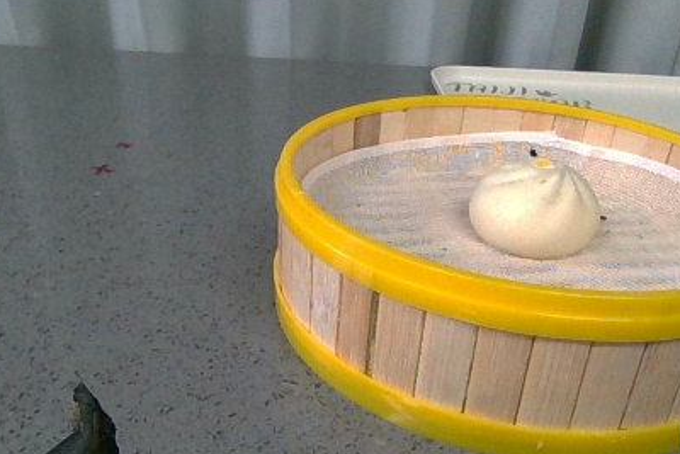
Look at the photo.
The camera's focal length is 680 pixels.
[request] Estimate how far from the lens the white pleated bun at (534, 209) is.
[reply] ~28.9 centimeters
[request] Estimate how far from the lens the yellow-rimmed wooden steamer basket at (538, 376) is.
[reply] ~21.6 centimeters
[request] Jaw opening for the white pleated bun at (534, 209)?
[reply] ~5.5 centimeters
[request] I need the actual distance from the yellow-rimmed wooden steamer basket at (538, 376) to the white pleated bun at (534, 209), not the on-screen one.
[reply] ~9.9 centimeters
